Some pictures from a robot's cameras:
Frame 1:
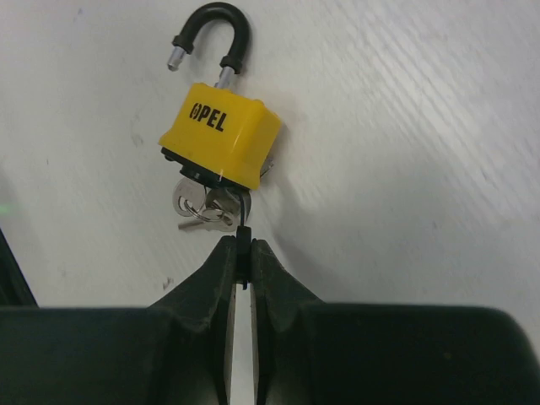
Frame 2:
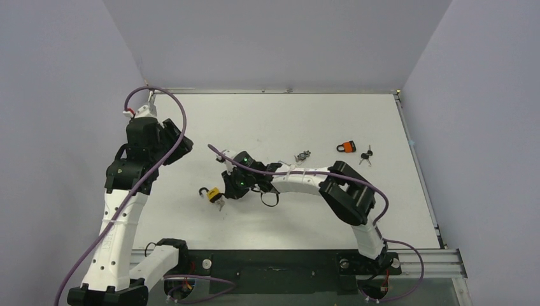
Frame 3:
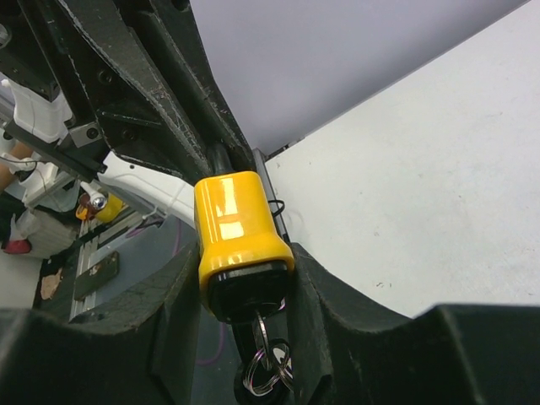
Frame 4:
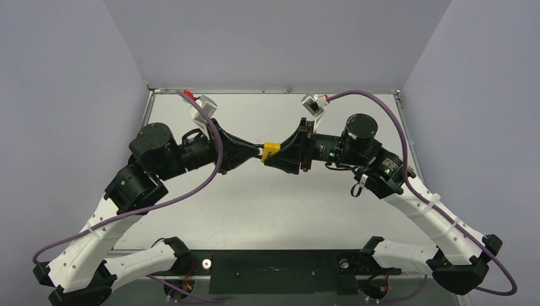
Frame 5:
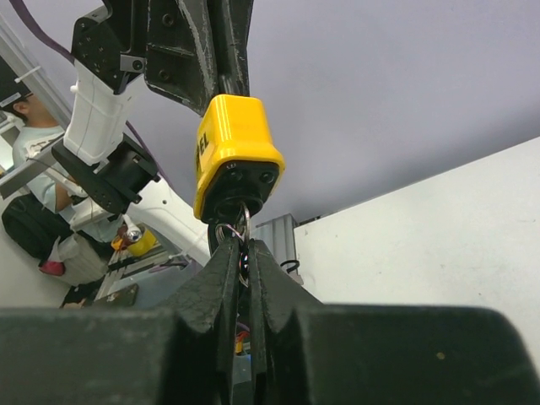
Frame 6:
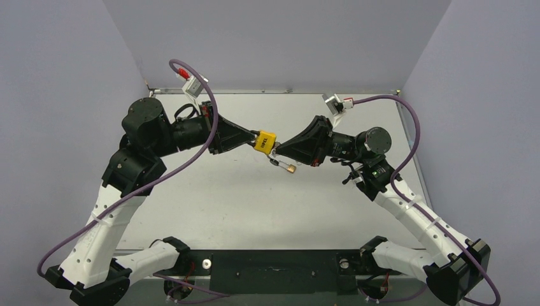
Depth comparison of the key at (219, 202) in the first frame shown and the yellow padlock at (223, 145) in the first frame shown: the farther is the key.
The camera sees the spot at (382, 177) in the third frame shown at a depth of 63.8 centimeters.
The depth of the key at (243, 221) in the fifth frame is 14.8 centimeters.
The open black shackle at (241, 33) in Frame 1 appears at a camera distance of 16.9 centimeters.
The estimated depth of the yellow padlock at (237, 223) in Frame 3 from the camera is 10.9 centimeters.
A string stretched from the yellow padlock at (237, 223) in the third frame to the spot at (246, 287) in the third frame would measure 1.9 centimeters.
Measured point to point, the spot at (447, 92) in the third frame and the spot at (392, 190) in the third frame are 21.5 centimeters apart.
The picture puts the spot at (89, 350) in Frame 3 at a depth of 4.4 centimeters.
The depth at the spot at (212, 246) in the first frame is 19.3 centimeters.
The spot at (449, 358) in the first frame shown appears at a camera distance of 3.2 centimeters.
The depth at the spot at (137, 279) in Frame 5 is 95.9 centimeters.
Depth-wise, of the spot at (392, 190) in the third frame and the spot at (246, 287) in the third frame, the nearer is the spot at (246, 287) in the third frame.
